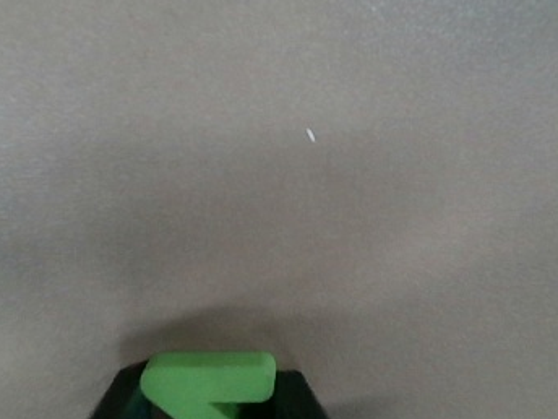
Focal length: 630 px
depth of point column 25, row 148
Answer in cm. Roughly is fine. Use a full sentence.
Point column 25, row 148 lies at roughly 15 cm from the camera.

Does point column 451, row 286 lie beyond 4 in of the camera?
yep

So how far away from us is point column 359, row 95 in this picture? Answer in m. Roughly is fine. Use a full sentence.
The z-distance from the camera to point column 359, row 95 is 0.14 m.

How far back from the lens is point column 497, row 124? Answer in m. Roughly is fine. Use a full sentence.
The z-distance from the camera to point column 497, row 124 is 0.14 m.

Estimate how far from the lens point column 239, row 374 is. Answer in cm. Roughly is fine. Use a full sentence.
The camera is separated from point column 239, row 374 by 15 cm.

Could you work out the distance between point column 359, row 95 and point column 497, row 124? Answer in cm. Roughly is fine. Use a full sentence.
The direct distance between point column 359, row 95 and point column 497, row 124 works out to 3 cm.

